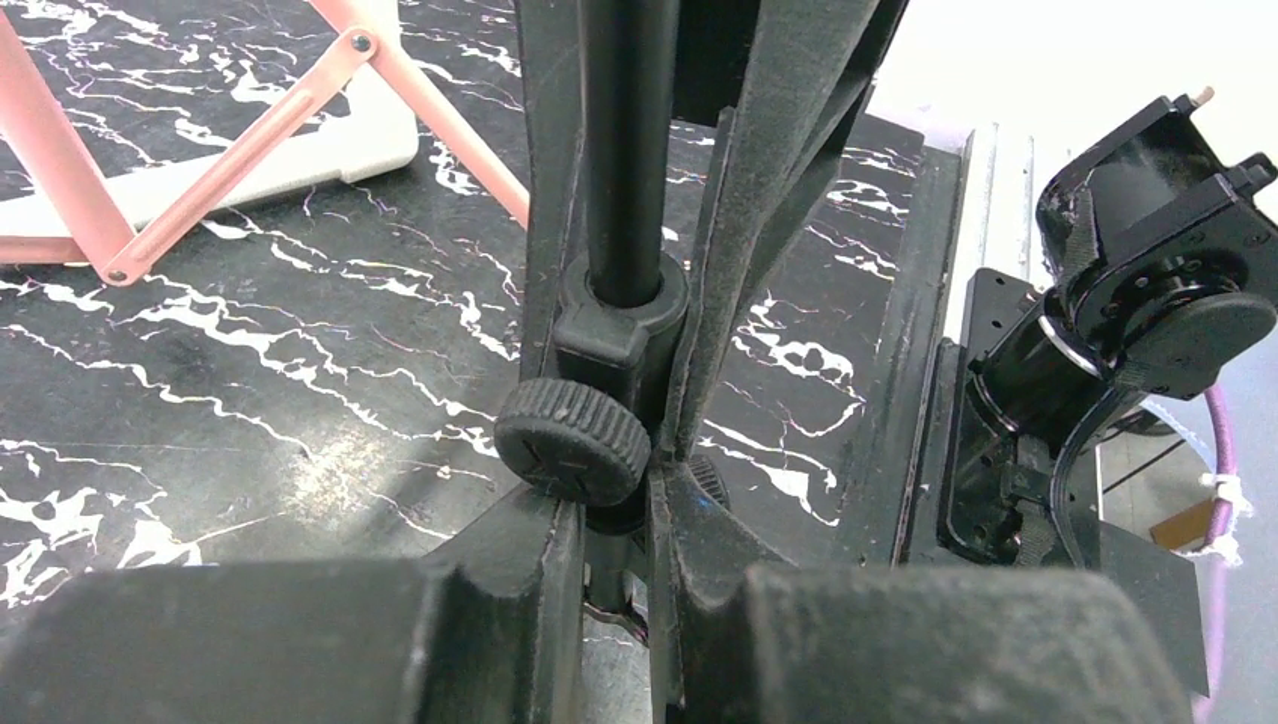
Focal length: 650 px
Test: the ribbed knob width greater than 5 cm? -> No.
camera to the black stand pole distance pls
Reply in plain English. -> 7.2 cm from the camera.
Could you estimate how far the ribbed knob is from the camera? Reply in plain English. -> 8.6 cm or so.
